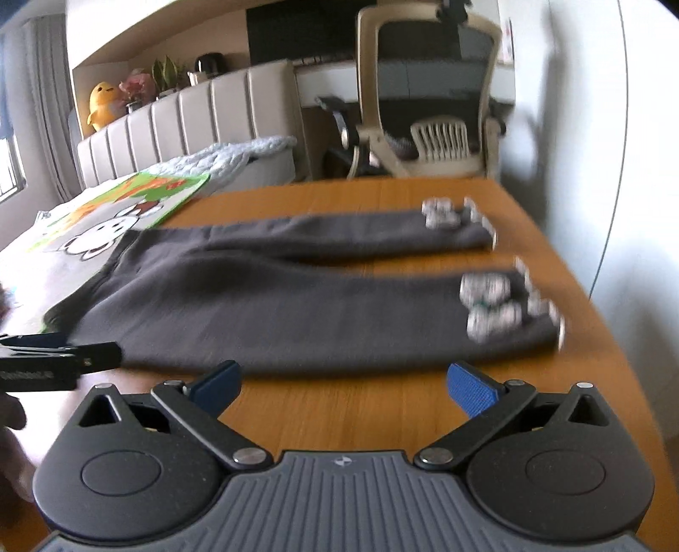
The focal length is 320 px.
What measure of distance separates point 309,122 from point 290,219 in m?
1.226

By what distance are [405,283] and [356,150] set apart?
697mm

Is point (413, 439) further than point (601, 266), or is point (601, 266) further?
point (601, 266)

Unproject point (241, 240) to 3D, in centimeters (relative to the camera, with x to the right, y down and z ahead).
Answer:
(-8.9, -4.3, 26.2)

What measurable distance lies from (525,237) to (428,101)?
676 mm

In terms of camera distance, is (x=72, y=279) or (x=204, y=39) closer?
(x=72, y=279)

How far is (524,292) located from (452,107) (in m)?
0.827

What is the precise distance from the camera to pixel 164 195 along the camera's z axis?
595 millimetres

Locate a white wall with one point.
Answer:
(615, 170)

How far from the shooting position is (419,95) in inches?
28.96

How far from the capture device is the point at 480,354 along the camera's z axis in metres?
0.164

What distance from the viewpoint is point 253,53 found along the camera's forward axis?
1.267m

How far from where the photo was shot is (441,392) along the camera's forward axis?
0.157 metres

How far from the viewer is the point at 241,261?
0.244 metres

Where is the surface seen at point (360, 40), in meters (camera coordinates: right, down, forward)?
(0.037, -0.590, 0.579)

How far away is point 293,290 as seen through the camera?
9.08 inches

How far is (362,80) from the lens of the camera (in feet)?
2.189

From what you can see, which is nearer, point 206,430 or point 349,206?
point 206,430
